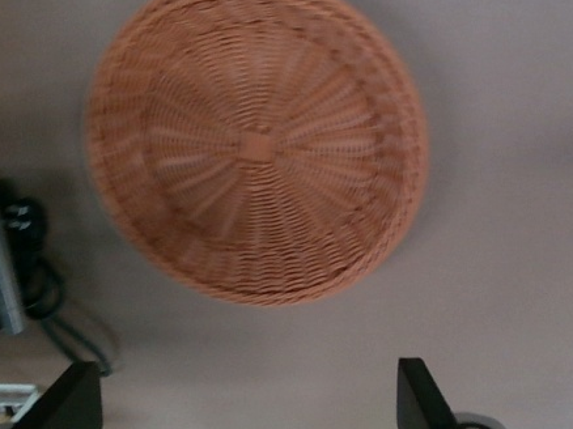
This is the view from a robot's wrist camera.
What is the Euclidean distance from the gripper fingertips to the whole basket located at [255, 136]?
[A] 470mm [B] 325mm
B
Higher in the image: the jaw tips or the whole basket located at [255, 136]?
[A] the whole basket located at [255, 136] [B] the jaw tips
A
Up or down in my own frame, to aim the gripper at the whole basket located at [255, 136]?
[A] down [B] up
B
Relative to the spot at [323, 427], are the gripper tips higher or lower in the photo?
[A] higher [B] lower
A
